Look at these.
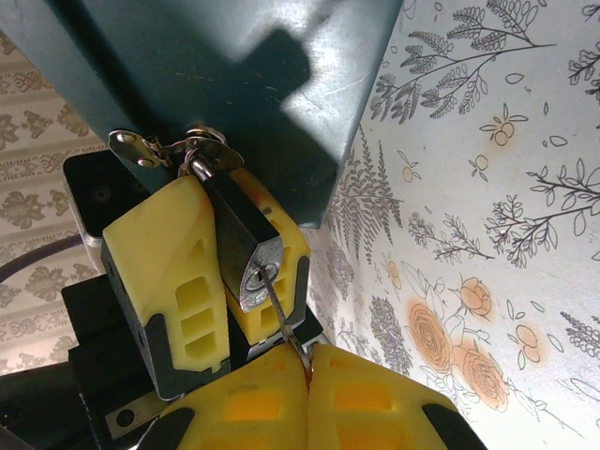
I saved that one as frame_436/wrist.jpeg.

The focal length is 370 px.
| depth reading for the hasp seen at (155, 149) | 4.3 inches |
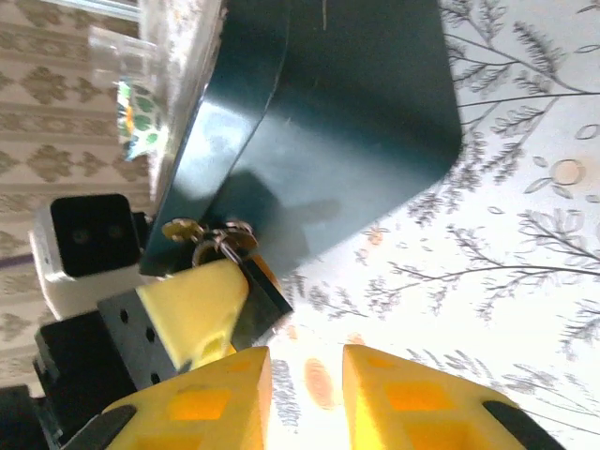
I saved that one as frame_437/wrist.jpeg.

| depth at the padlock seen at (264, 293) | 5.2 inches |
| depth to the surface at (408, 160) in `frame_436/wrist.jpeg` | 7.0 inches |
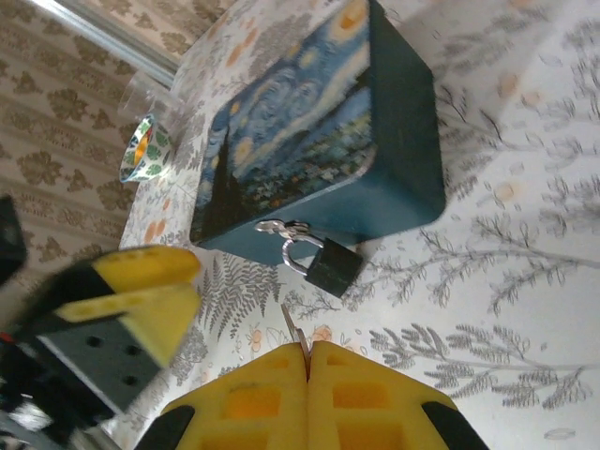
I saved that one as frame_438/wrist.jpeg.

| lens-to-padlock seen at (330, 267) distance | 9.3 inches |
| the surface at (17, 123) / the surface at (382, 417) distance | 33.0 inches |
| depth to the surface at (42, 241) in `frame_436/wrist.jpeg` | 26.5 inches |
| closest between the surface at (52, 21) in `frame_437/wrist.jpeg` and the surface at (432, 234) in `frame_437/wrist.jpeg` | The surface at (432, 234) in `frame_437/wrist.jpeg` |
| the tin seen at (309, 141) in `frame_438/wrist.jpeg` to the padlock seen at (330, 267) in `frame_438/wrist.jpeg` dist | 3.2 inches |
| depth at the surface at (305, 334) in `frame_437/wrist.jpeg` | 10.6 inches |
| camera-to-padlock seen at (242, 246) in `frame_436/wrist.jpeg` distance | 3.9 inches |
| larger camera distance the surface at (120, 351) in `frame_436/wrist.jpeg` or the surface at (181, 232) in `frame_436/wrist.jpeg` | The surface at (120, 351) in `frame_436/wrist.jpeg` |
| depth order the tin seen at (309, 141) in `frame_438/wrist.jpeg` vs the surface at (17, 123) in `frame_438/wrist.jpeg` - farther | The surface at (17, 123) in `frame_438/wrist.jpeg` |
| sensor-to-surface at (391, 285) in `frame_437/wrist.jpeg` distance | 7.6 inches |
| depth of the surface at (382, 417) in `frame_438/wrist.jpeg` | 2.4 inches |
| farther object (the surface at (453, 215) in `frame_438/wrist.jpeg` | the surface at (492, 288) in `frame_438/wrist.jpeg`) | The surface at (453, 215) in `frame_438/wrist.jpeg` |
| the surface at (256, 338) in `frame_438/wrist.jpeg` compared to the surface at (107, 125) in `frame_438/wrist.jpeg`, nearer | The surface at (256, 338) in `frame_438/wrist.jpeg` |
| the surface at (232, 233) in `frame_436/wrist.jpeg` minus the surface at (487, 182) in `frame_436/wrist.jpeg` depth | -1.2 inches |
